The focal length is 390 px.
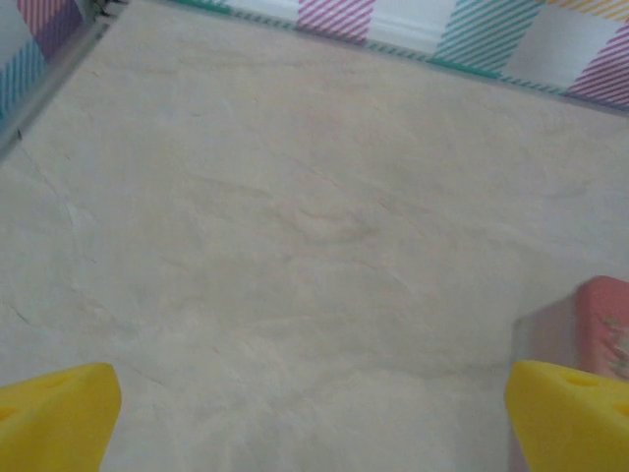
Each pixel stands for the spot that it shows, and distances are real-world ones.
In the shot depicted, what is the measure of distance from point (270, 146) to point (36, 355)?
0.817ft

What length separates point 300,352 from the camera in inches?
10.99

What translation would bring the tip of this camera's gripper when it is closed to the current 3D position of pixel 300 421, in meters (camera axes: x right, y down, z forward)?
(-0.007, 0.088, 0.165)

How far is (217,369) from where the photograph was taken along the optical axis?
267 mm

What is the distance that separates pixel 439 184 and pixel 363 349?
180mm

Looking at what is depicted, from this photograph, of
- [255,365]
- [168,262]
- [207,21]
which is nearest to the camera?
[255,365]

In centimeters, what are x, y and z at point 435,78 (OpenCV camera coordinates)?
(14.8, -18.5, 44.7)

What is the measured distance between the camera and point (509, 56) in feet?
1.515

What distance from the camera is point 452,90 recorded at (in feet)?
1.442

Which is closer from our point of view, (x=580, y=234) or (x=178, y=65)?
(x=580, y=234)

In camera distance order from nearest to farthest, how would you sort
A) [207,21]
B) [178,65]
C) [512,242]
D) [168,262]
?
1. [168,262]
2. [512,242]
3. [178,65]
4. [207,21]

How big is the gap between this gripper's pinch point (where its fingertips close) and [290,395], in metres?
0.187

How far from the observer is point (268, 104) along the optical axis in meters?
0.395

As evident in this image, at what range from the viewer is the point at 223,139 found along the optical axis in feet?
1.205

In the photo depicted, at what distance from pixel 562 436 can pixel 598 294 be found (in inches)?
7.98

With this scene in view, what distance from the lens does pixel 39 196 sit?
31.6 cm

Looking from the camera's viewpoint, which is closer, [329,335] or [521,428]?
[521,428]

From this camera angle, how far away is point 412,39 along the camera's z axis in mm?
469

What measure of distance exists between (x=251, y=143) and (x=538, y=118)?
32.5cm

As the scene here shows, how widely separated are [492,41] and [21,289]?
0.533m

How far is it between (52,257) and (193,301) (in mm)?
114

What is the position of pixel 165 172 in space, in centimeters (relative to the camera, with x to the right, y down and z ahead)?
(-12.7, -5.7, 34.1)

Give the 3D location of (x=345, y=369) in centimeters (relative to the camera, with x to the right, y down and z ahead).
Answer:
(2.6, 9.5, 27.7)

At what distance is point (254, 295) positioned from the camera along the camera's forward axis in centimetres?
29.6

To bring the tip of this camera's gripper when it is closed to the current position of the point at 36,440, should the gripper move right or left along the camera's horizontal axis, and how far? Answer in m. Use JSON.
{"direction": "left", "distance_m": 0.048}

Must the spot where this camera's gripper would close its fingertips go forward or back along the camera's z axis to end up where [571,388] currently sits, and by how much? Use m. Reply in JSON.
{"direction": "back", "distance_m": 0.019}
